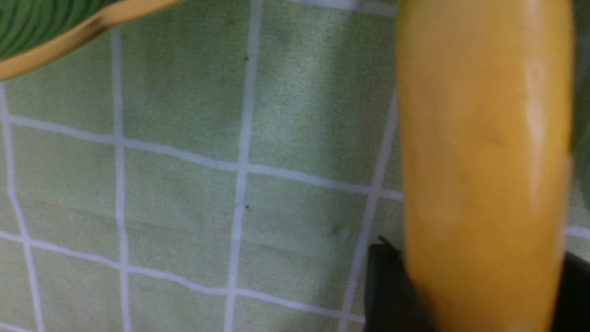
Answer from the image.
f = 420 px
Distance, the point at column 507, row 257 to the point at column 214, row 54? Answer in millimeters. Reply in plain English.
The straight-line distance between the point at column 507, row 257 and the point at column 214, row 54 is 86 mm.

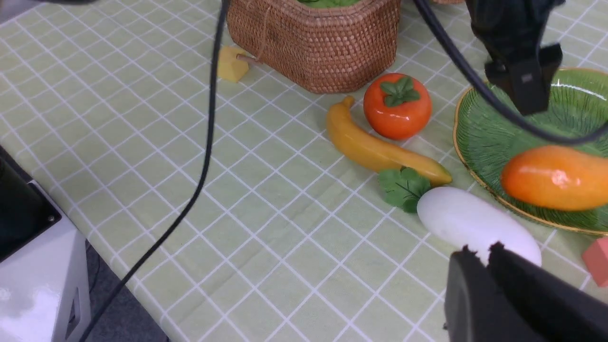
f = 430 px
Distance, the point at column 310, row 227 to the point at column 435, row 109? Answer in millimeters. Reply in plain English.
The straight-line distance between the point at column 310, row 227 and the point at column 435, row 109 is 247 mm.

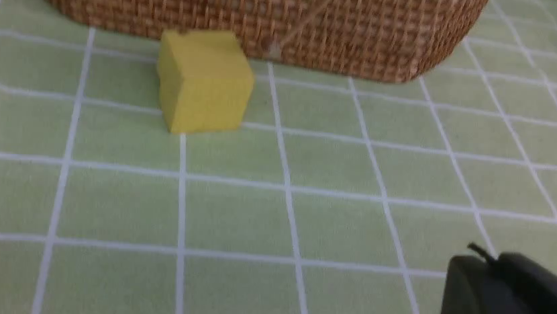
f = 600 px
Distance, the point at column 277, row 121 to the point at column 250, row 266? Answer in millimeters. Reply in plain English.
The straight-line distance between the point at column 277, row 121 and the point at column 250, row 266 is 91 mm.

